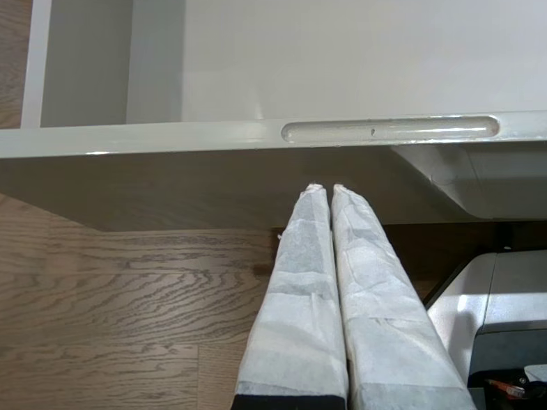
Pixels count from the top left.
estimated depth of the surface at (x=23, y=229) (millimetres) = 918
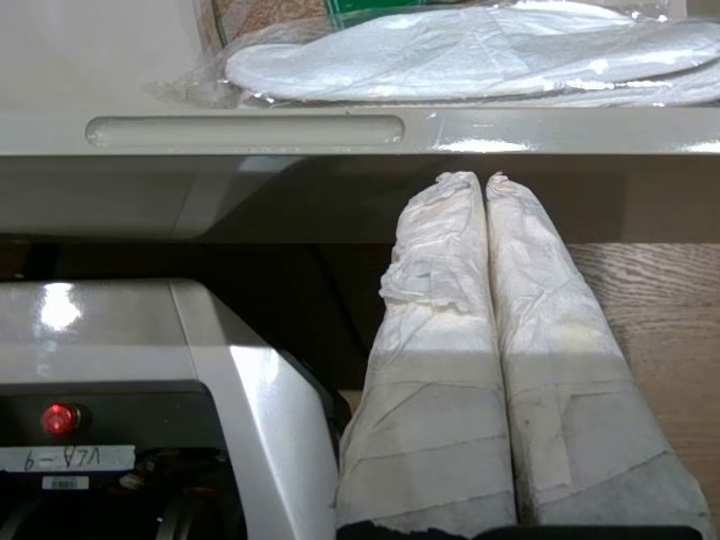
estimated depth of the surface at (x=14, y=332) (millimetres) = 643
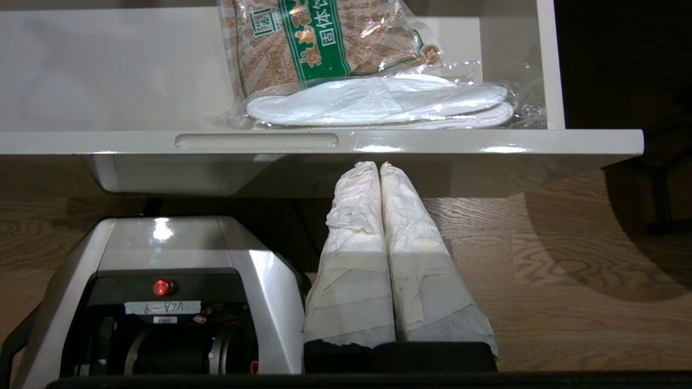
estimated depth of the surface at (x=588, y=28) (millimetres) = 916
